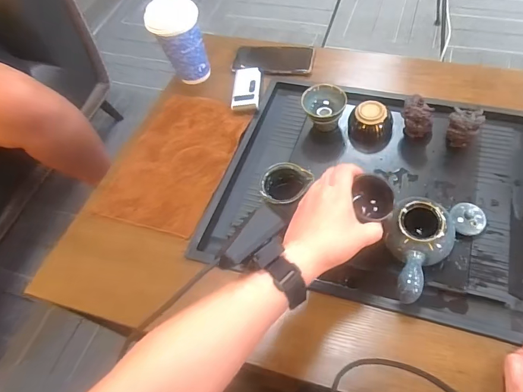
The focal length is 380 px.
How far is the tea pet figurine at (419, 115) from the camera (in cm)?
62.2
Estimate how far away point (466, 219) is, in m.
0.530
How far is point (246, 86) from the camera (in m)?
0.695
